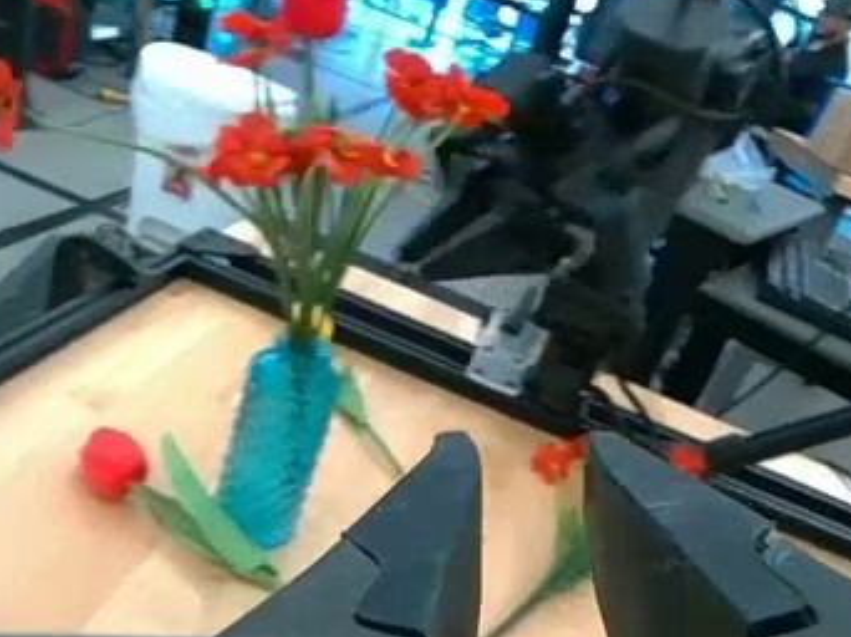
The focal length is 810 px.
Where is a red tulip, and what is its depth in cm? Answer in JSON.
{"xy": [110, 451], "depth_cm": 49.5}
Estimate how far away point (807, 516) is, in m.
0.784
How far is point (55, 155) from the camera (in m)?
3.114
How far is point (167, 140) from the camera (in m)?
2.567
